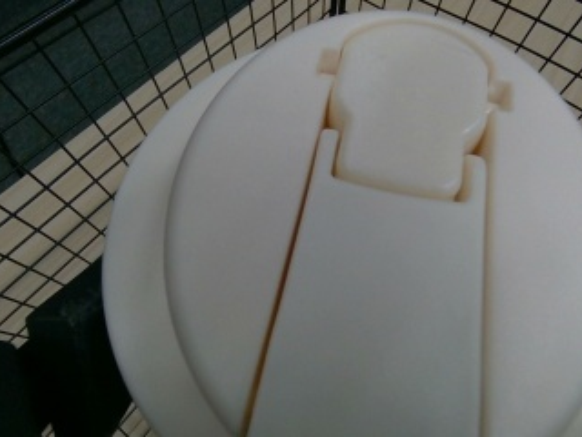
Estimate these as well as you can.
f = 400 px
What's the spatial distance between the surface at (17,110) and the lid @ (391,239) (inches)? Close to 52.9 in.
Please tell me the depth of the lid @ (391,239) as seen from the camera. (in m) It's about 0.052 m away.
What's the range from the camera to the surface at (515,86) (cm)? Around 6.4 cm.
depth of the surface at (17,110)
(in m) The surface at (17,110) sits about 1.122 m away.
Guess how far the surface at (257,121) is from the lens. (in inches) Looks like 2.5 in.
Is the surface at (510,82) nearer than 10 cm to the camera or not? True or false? true
